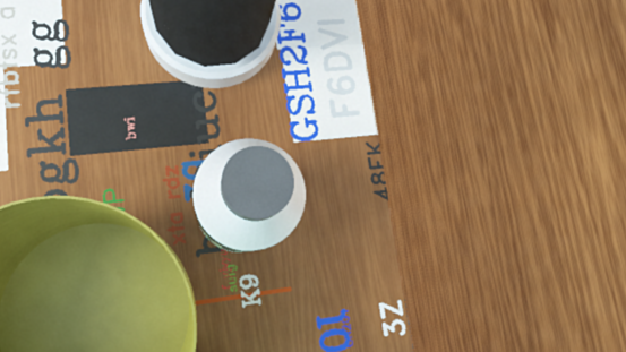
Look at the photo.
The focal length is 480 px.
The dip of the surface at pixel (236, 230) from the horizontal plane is 59°.
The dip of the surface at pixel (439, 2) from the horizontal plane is 90°.
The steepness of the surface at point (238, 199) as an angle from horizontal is 0°.
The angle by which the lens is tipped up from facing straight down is 16°.
